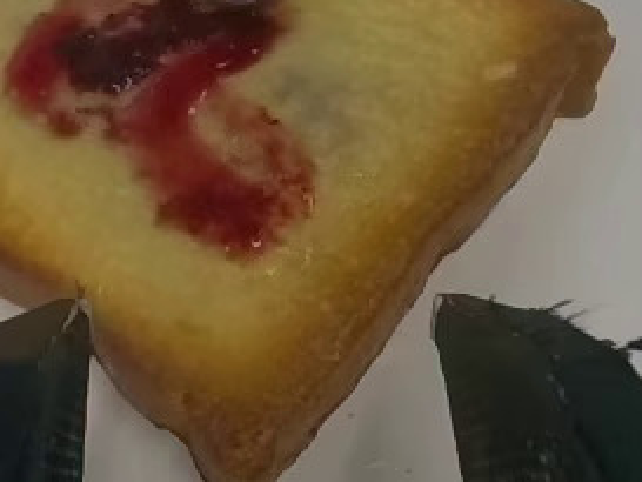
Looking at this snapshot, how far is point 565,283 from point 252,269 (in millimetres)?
56

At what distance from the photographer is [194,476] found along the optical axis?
140 millimetres

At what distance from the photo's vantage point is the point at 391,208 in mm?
148

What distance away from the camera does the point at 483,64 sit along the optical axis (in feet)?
0.547

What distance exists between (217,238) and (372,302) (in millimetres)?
25

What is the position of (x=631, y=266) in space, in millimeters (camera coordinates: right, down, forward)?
(52, 4, 166)

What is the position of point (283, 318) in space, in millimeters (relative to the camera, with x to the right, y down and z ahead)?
(-6, 11, 134)

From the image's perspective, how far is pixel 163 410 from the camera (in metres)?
0.130

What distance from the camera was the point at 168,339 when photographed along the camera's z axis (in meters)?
0.132

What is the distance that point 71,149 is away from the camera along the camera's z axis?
0.154 metres

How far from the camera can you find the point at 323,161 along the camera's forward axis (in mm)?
153

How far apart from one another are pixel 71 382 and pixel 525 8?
0.118m

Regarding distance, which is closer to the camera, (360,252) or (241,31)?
(360,252)

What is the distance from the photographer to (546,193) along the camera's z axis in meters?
0.176

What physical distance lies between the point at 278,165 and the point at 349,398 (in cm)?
3.9

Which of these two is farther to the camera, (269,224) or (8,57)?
(8,57)

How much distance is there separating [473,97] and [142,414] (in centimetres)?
7.7

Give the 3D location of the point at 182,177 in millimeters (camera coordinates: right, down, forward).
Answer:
(-23, -10, 150)

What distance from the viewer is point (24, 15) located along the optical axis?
0.580 ft

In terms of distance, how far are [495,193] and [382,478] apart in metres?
0.055

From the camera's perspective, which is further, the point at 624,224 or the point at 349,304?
the point at 624,224
